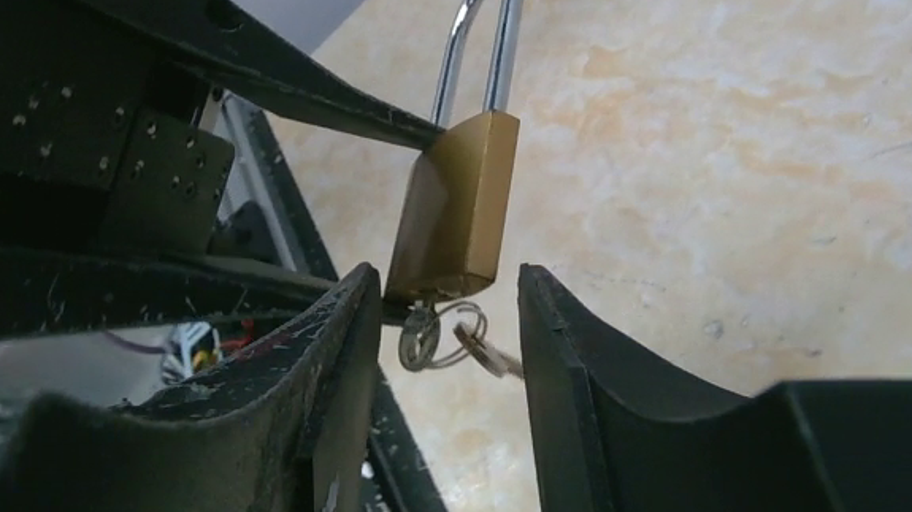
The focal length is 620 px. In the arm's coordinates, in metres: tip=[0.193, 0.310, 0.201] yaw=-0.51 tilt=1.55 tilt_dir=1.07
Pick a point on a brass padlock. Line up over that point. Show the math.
Brass padlock: at (446, 252)
Going straight down, the gripper lands at: (453, 278)
Error right in the image ≈ -0.002 m
Error up in the image ≈ 0.008 m
Image right, in the arm's axes = (cos(yaw), sin(yaw)) = (cos(-0.51), sin(-0.51)) = (0.873, -0.488)
Image up, in the arm's axes = (-sin(yaw), cos(yaw)) = (0.488, 0.873)
Move = error right · image right + error up · image up = -0.002 · (0.873, -0.488) + 0.008 · (0.488, 0.873) = (0.002, 0.008) m
Goal = tip + move = (0.193, 0.310) + (0.002, 0.008) = (0.195, 0.318) m
Length of the move = √(0.002² + 0.008²) = 0.008 m
Lined up before the move (within 0.02 m)? 0.008 < 0.02, so yes
